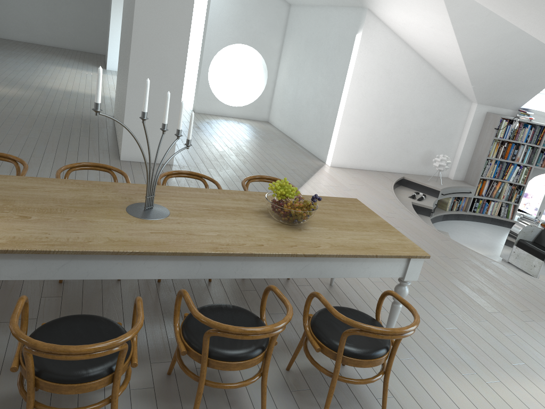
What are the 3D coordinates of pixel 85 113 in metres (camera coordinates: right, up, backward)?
(-3.34, 1.38, -8.43)

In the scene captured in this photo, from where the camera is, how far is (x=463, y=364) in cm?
342

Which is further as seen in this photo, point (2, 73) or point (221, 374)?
point (2, 73)

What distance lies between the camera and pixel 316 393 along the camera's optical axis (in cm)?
284

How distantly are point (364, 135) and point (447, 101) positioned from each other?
5.68 ft

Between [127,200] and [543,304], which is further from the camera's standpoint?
[543,304]

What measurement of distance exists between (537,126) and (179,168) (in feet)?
21.5

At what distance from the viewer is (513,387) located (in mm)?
3271

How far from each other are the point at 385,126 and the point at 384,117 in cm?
17

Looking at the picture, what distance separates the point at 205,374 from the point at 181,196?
1.34 m

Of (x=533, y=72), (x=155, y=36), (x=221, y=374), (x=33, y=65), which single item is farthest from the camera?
(x=33, y=65)

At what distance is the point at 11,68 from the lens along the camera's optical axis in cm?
1119

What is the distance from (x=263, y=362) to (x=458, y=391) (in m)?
1.47

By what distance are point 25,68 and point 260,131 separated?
6.26 m

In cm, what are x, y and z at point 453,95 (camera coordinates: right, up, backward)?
(326, 172, -850)

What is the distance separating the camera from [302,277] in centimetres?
288

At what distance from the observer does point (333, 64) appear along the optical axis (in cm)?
830

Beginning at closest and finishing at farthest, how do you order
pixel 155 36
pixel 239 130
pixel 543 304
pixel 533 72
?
pixel 543 304, pixel 155 36, pixel 533 72, pixel 239 130

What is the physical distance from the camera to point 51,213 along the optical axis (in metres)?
2.64

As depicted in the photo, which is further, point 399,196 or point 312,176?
point 399,196

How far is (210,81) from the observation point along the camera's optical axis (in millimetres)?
14311

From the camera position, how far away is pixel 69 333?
220 cm

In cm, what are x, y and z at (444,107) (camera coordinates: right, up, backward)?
(311, 149, -854)
